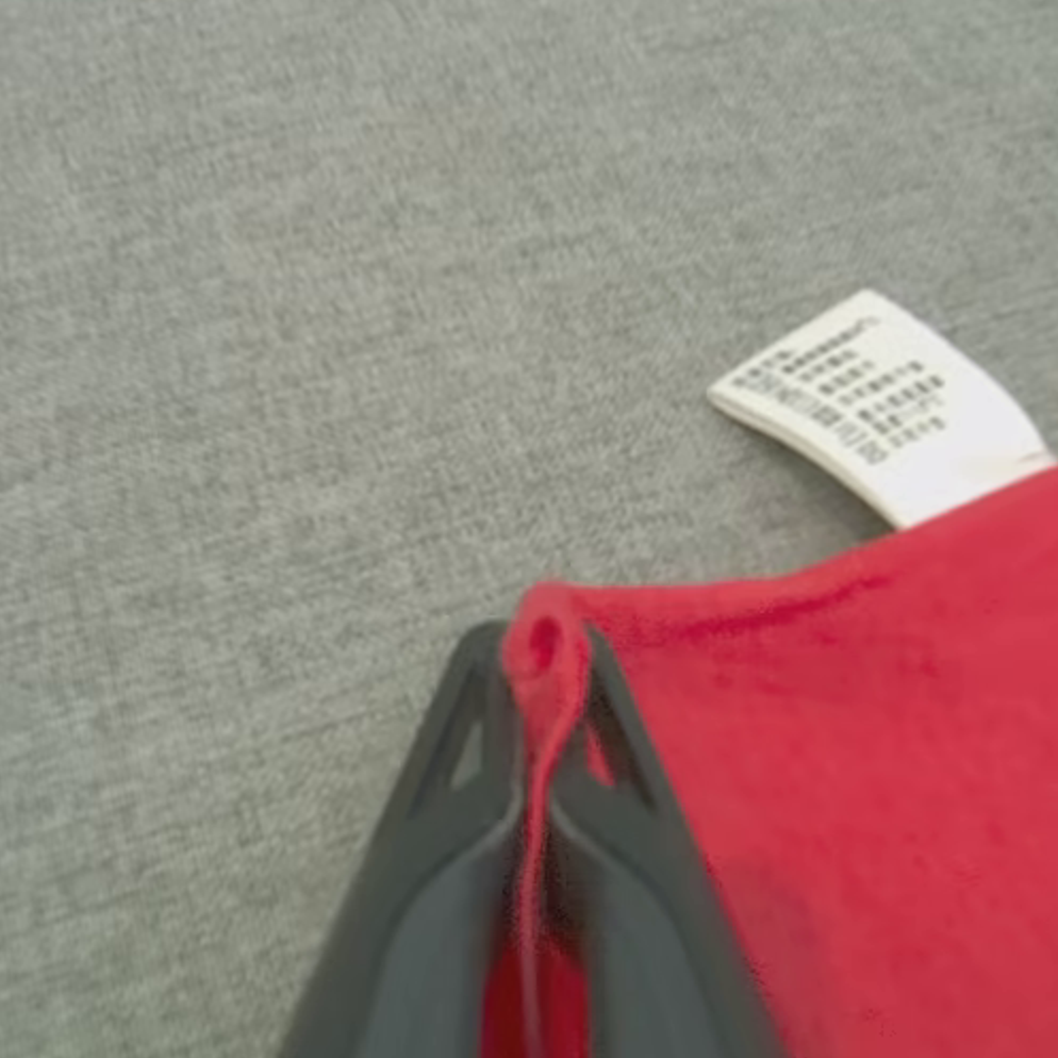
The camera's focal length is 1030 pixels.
need width of the white label
A: 1.8 cm
B: 1.1 cm
C: 3.0 cm
D: 0.7 cm

C

please estimate depth for the white label
A: 19.7 cm
B: 6.8 cm
C: 11.6 cm

C

